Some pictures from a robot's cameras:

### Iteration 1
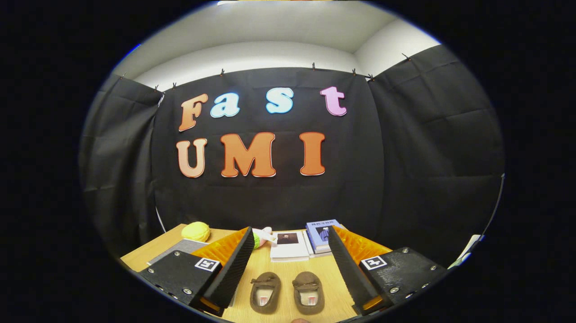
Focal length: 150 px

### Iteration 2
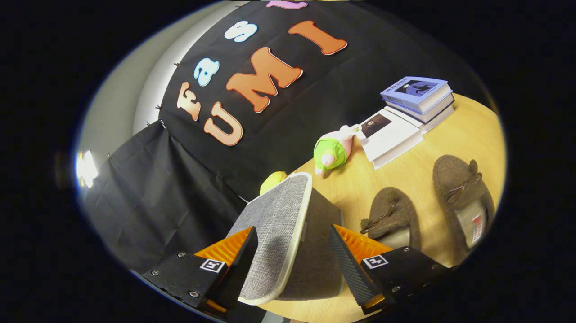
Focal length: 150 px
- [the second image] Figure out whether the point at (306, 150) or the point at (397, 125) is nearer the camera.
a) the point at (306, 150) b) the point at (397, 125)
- b) the point at (397, 125)
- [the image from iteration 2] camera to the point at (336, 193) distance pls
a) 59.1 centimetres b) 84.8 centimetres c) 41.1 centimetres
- c) 41.1 centimetres
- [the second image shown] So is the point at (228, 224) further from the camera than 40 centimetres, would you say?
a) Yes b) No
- a) Yes
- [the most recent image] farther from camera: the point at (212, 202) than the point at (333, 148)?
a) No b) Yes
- b) Yes
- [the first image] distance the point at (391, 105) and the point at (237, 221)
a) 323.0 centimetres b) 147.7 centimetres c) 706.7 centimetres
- b) 147.7 centimetres
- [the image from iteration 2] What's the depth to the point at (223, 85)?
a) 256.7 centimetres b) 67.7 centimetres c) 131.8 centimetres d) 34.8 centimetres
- b) 67.7 centimetres
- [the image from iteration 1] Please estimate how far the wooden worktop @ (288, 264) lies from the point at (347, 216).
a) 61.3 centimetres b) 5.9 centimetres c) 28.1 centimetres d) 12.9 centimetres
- a) 61.3 centimetres
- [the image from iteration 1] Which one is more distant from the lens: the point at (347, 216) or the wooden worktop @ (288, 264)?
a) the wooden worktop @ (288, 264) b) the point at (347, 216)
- b) the point at (347, 216)
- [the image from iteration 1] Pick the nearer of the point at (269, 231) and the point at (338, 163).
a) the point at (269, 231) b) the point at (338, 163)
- a) the point at (269, 231)
